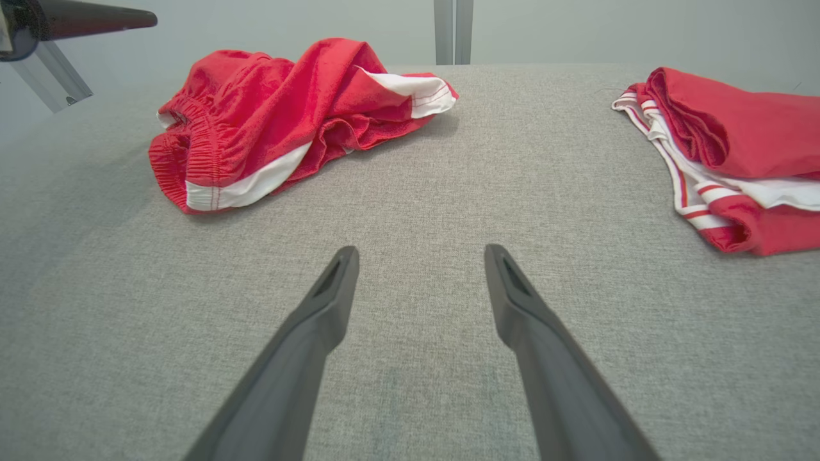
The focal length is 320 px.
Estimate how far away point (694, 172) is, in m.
0.208
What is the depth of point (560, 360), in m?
0.068
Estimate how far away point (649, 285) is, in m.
0.173
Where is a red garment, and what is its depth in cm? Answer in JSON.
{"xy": [266, 116], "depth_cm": 22.2}
